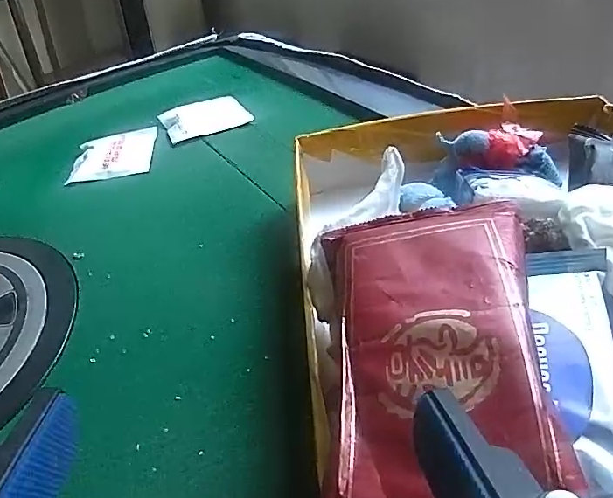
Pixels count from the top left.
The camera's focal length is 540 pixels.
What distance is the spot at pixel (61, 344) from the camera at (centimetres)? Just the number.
27.2

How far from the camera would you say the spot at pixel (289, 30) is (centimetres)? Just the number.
178.8

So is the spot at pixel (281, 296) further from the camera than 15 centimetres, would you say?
yes

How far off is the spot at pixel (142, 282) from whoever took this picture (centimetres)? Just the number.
31.1

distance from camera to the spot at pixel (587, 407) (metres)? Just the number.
0.151

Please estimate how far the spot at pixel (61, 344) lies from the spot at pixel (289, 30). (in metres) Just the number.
1.727

